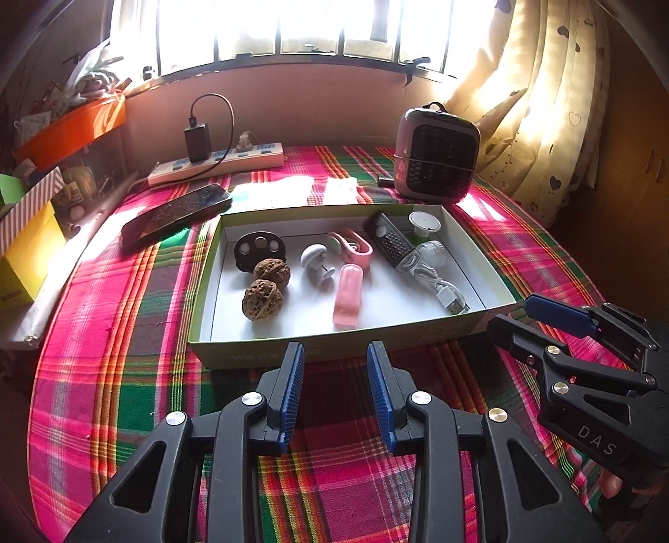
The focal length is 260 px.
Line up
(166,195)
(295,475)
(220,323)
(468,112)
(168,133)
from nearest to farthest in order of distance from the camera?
(295,475)
(220,323)
(166,195)
(168,133)
(468,112)

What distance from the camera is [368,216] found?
0.26 metres

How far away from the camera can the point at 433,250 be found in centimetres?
22.4

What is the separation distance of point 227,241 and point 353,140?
45.5 centimetres

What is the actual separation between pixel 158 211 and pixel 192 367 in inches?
9.56

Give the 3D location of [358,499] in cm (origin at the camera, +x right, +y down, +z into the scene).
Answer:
(1.4, 12.4, 10.9)

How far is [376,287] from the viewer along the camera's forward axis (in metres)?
0.22

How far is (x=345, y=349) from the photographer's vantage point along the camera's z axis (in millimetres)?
162

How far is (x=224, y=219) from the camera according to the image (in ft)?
0.77

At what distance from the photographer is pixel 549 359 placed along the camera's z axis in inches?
3.35

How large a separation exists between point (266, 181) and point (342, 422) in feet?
1.14

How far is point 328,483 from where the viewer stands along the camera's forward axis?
0.12 m

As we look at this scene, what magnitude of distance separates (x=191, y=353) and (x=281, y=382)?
11.8cm

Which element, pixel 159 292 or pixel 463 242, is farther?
pixel 463 242

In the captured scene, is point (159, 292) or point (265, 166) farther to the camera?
point (265, 166)

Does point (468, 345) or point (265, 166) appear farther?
point (265, 166)

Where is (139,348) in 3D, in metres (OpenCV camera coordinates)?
(-0.161, 0.053, 0.162)

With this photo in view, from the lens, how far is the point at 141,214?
0.916 ft

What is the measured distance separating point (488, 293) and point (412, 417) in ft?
0.59

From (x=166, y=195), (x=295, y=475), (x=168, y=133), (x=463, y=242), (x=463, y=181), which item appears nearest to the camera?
(x=295, y=475)

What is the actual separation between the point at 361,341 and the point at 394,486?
3.77 inches

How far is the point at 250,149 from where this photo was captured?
0.40 meters

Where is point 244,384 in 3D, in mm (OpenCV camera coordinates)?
(-61, 68, 157)
